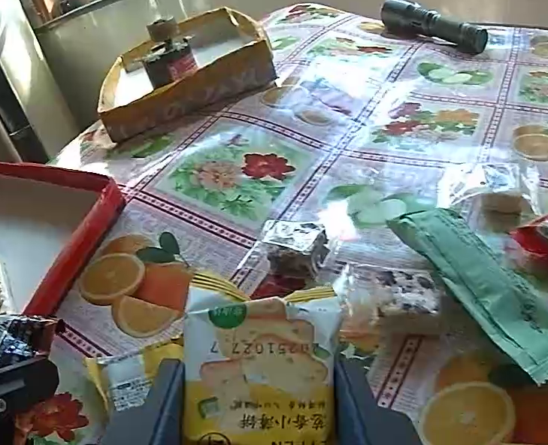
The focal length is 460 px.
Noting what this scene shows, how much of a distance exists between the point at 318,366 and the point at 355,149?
11.72 inches

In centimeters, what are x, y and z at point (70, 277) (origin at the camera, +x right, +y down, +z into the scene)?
(-13.7, 3.6, 28.9)

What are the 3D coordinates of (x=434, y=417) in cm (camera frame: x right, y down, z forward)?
(7.7, 9.0, 19.5)

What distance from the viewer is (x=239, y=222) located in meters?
0.335

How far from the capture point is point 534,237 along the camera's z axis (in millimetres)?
240

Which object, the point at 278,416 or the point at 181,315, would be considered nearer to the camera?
the point at 278,416

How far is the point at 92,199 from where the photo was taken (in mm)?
341

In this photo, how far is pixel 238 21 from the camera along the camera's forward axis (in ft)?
1.915

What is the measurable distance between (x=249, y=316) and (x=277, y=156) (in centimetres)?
27.6

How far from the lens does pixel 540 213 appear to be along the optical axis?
0.894 ft

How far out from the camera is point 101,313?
11.17 inches

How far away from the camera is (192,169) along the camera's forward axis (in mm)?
375

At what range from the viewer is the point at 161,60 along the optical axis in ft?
1.529

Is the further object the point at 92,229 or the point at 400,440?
the point at 92,229

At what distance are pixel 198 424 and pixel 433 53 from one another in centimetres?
52.0

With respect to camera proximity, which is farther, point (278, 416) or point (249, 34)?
point (249, 34)

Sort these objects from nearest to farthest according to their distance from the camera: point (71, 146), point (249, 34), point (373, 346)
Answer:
point (373, 346) < point (71, 146) < point (249, 34)

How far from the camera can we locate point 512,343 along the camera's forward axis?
0.192 m

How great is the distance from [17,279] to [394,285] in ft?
0.858

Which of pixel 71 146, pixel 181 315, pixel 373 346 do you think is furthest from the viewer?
pixel 71 146

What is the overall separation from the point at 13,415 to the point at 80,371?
0.108m

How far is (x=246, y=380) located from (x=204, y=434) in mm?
17

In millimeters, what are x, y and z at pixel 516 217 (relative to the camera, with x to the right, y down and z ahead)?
(161, -6, 278)
